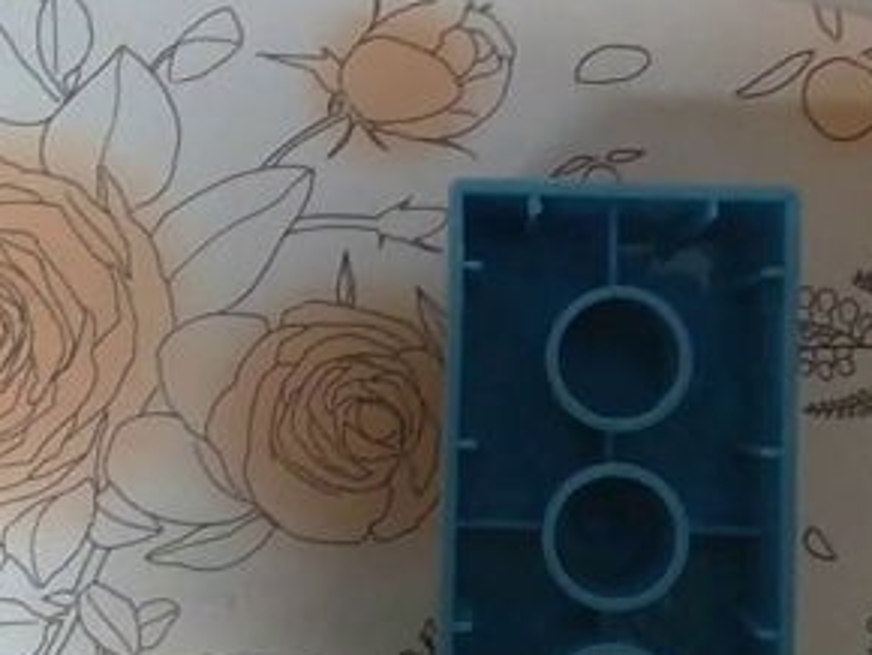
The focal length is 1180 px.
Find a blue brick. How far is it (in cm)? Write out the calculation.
Location: (623, 518)
Endpoints: (446, 539), (792, 549)
Size in pixels = √((792 - 446)² + (549 - 539)²) = 346 px
Real size ≈ 3.2 cm
Distance from the camera = focal length · real size / size in pixels = 1180 · 3.2 / 346 = 10.9 cm
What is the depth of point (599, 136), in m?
0.130
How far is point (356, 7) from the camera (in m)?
0.131
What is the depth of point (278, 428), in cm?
12.8
